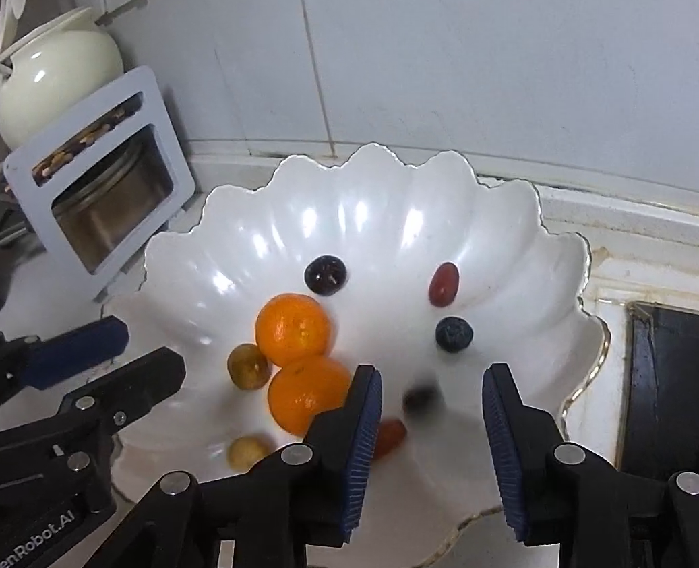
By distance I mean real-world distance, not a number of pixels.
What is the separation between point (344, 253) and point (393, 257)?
37mm

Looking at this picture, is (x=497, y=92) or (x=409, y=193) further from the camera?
(x=409, y=193)

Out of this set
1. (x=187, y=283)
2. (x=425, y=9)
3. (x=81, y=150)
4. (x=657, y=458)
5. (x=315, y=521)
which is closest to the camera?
(x=315, y=521)

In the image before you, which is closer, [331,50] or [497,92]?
[497,92]

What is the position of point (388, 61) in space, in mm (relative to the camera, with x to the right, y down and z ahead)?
(23, -160, 269)

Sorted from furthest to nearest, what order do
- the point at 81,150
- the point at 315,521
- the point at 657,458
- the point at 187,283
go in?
the point at 81,150
the point at 187,283
the point at 657,458
the point at 315,521

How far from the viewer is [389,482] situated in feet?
0.619

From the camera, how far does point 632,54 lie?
178mm

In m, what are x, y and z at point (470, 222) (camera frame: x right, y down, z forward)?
(0.082, -0.042, 0.271)

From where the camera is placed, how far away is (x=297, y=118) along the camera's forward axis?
13.71 inches

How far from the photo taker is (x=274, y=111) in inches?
13.97

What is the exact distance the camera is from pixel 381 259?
0.299 meters

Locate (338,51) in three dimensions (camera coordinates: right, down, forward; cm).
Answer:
(-1.5, -17.5, 28.2)

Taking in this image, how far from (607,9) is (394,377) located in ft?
0.844

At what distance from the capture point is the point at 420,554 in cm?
11.7

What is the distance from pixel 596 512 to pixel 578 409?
0.175 metres

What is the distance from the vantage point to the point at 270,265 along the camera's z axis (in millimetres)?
308

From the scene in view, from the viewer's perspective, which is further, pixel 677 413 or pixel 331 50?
pixel 331 50

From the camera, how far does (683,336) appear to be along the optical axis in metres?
0.200

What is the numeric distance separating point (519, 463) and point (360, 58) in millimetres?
292

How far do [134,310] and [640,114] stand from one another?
35.2 cm

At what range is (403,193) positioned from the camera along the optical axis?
29.8 cm

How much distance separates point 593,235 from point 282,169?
241 millimetres
